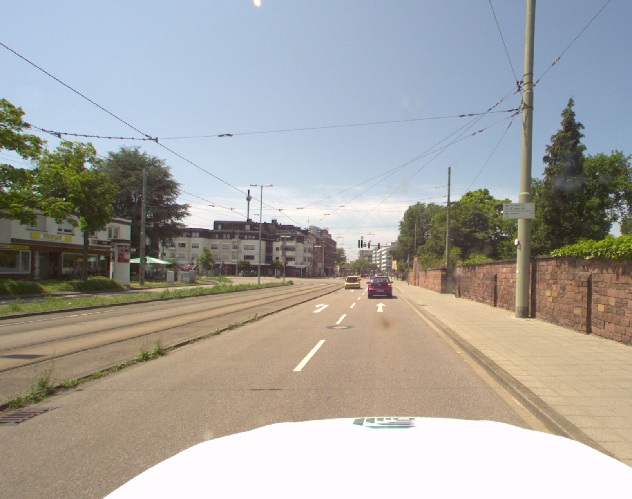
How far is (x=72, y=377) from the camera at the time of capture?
5.93 metres

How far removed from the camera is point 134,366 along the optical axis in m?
6.80

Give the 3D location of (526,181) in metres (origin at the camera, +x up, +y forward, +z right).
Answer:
(2.17, 11.31, 6.76)

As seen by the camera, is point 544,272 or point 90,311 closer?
point 544,272

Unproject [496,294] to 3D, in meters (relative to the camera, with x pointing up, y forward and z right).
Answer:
(-1.86, 15.04, 7.73)

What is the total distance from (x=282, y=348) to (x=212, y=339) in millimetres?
2435

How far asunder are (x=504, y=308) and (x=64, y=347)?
13.5 m

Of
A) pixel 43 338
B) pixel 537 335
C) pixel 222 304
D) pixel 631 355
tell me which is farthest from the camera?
pixel 222 304

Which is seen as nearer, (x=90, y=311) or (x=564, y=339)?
(x=564, y=339)

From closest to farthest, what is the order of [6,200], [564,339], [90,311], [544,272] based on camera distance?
[564,339] → [544,272] → [90,311] → [6,200]

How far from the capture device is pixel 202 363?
22.2ft

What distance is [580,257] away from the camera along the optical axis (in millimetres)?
8403

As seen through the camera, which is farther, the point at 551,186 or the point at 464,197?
the point at 464,197

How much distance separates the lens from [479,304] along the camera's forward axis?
16.1 meters

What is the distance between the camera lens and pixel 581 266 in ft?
27.3

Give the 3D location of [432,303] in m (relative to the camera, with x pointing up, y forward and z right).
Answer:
(-2.53, 17.17, 5.60)

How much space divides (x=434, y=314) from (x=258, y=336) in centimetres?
610

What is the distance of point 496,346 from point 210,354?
544cm

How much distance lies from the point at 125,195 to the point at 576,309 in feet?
187

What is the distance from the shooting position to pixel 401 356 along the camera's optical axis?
658 centimetres

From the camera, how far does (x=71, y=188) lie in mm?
25927

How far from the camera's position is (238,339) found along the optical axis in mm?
9149

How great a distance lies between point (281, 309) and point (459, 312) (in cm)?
805
